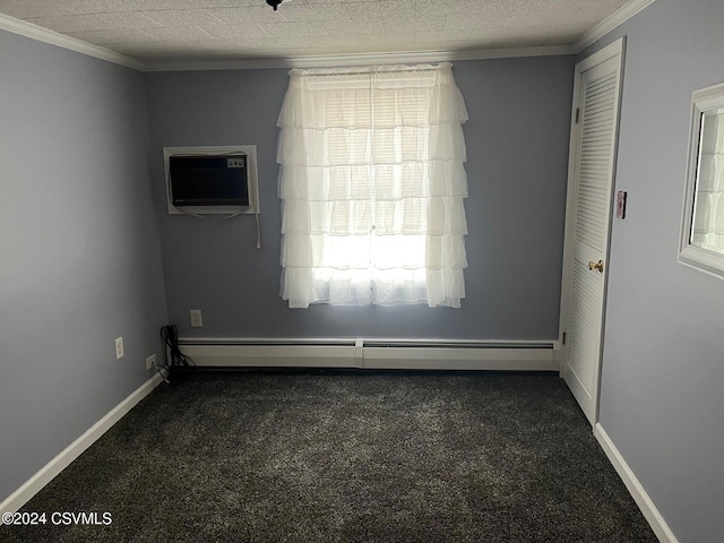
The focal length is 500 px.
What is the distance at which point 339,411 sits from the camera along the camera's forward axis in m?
3.08

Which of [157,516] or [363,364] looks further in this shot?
[363,364]

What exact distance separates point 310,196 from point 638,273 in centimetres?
200

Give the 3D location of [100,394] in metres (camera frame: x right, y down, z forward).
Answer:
(-1.49, 0.70, 2.85)

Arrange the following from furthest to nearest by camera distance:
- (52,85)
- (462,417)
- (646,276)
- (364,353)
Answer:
(364,353)
(462,417)
(52,85)
(646,276)

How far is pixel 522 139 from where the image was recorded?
3256 millimetres

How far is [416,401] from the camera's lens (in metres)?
3.18

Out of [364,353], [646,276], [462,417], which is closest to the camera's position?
[646,276]

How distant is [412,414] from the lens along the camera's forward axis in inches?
119

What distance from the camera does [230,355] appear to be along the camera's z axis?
367 centimetres

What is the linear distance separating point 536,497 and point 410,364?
1.46m

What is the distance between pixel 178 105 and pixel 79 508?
2.47m

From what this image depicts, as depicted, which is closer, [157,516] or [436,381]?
[157,516]

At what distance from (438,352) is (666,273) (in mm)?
1832

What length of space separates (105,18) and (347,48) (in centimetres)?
133

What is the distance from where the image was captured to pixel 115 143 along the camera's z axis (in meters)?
3.03

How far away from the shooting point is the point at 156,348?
351 centimetres

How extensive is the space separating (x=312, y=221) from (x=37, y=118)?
1611 millimetres

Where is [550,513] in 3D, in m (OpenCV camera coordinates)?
(0.80, 1.03, 2.13)

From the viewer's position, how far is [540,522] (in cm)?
208

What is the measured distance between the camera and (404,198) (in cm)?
329

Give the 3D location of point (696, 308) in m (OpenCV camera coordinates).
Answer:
(1.14, 0.13, 1.70)

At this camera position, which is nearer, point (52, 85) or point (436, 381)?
point (52, 85)
